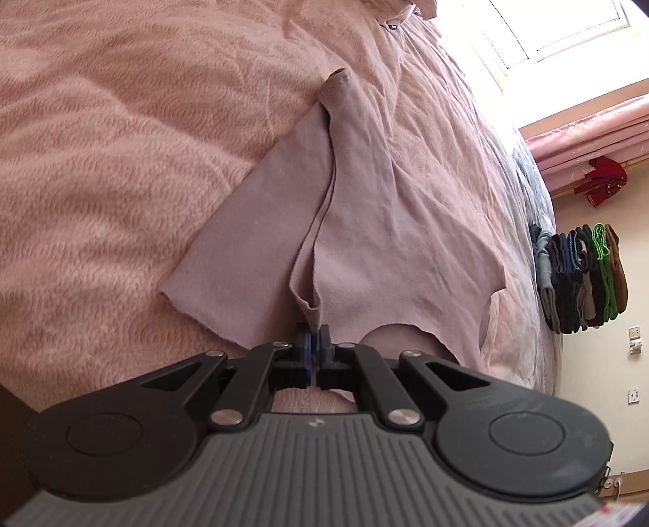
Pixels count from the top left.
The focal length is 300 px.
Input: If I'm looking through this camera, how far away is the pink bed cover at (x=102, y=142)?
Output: The distance between the lens and the pink bed cover at (x=102, y=142) is 4.8 inches.
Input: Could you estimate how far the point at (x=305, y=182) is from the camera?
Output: From the look of it, the point at (x=305, y=182) is 8.1 inches from the camera.
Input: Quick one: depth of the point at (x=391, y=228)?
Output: Relative to the camera, the point at (x=391, y=228) sits at a depth of 10.0 inches.
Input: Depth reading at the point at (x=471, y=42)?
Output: The z-distance from the camera to the point at (x=471, y=42) is 72.1 inches.
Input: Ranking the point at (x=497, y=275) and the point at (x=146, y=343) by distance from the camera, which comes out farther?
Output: Between the point at (x=497, y=275) and the point at (x=146, y=343), the one lying at greater depth is the point at (x=497, y=275).
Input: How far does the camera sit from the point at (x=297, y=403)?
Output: The camera sees the point at (x=297, y=403) at a depth of 6.1 inches.
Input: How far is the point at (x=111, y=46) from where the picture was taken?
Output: The distance between the lens and the point at (x=111, y=46) is 5.3 inches.
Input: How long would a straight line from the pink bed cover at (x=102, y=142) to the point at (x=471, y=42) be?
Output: distance from the pink bed cover at (x=102, y=142) to the point at (x=471, y=42) is roughly 112.6 inches
